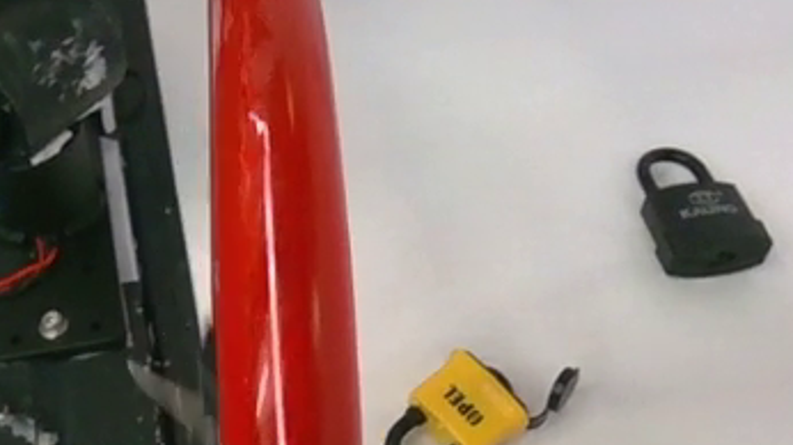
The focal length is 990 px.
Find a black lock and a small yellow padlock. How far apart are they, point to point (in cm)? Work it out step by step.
Black lock: pixel (709, 232), depth ≈ 51.9 cm
Small yellow padlock: pixel (466, 402), depth ≈ 45.9 cm
Gap across the image ≈ 16.4 cm
Depth gap = 51.9 - 45.9 = 6.0 cm
Distance = √(gap across the image² + depth gap²) = √(16.4² + 6.0²) = 17.5 cm
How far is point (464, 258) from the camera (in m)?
0.539
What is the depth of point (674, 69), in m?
0.627
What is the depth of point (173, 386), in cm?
49.5
